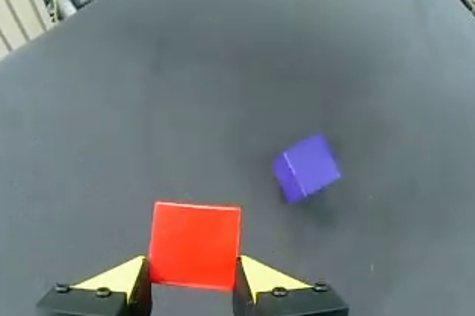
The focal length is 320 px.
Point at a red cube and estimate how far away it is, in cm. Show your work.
Position in the image: (194, 242)
Edge pixels: (150, 241), (238, 249)
Size in pixels = sqrt((238 - 150)^2 + (249 - 241)^2) = 88 px
Real size: about 3.3 cm
Distance from the camera = focal length * real size / size in pixels = 320 * 3.3 / 88 = 12.0 cm
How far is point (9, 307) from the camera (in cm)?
16.5
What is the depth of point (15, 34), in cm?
50.6
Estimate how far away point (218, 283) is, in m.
0.108
